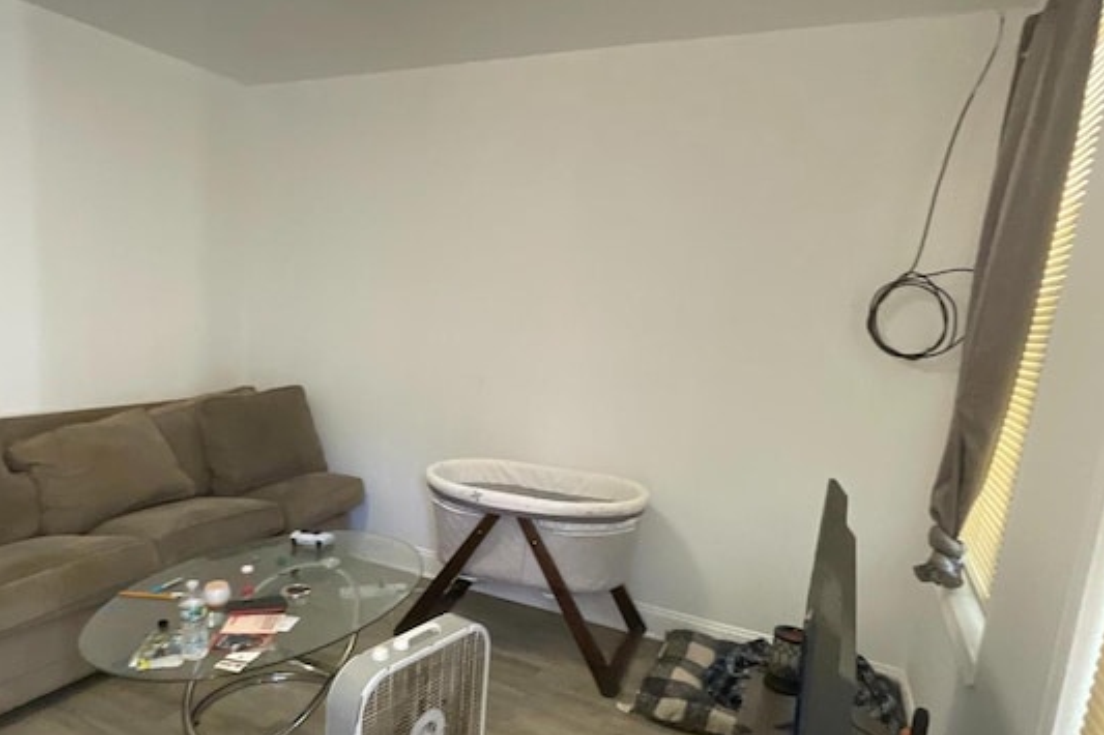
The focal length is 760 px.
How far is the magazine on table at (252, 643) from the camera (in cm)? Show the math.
Edges: (279, 608), (220, 672)
Physical size: about 24.0 cm
Size in pixels = sqrt((279 - 220)^2 + (672 - 608)^2) = 87 px
Distance from the camera = focal length * physical size / size in pixels = 760 * 24.0 / 87 = 209.7 cm
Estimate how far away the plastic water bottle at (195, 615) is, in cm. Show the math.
Edges: (192, 580), (195, 660)
Physical size: about 22.4 cm
Size in pixels = sqrt((195 - 192)^2 + (660 - 580)^2) = 80 px
Distance from the camera = focal length * physical size / size in pixels = 760 * 22.4 / 80 = 212.8 cm
